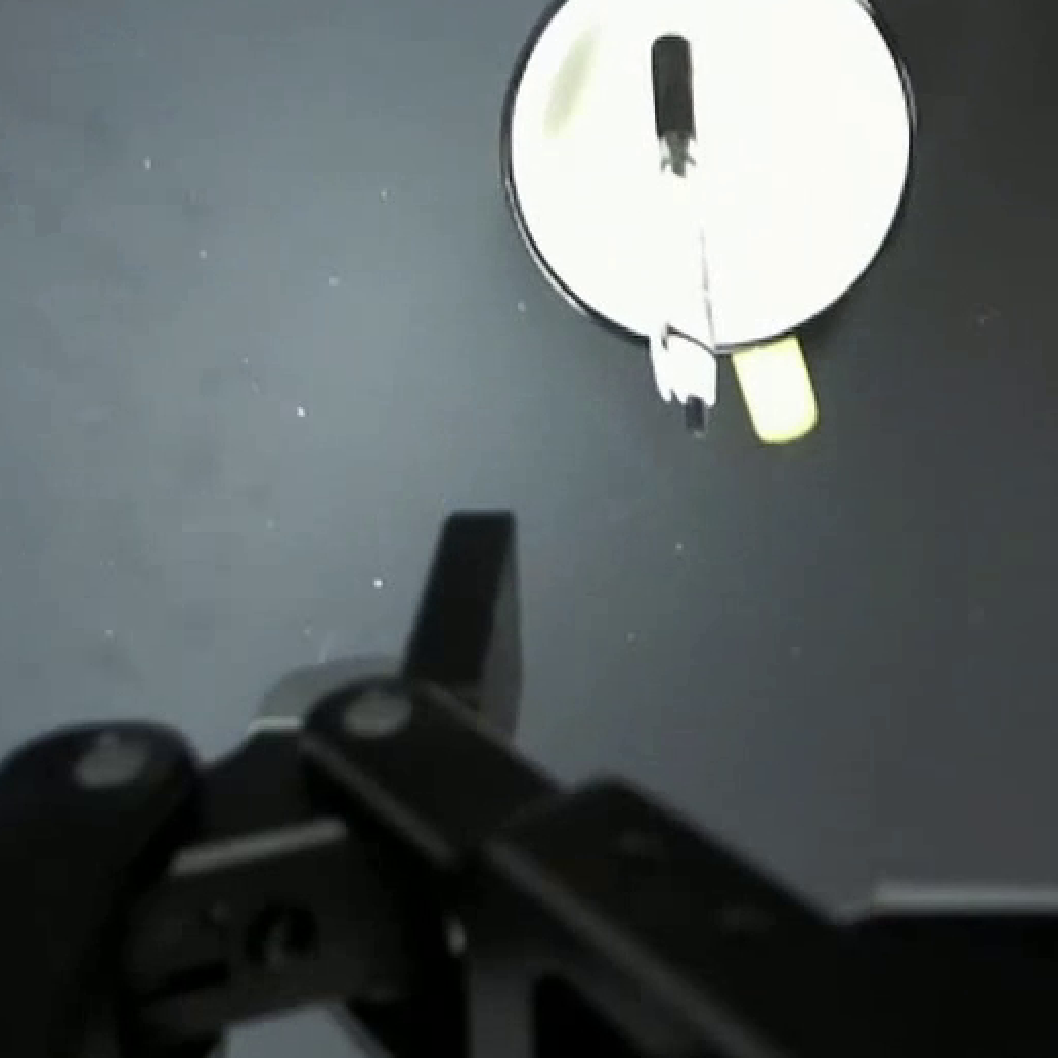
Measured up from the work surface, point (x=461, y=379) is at 0cm.
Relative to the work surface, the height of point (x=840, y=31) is 8cm.
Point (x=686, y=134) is 5cm above the work surface.
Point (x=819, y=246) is 8cm above the work surface.
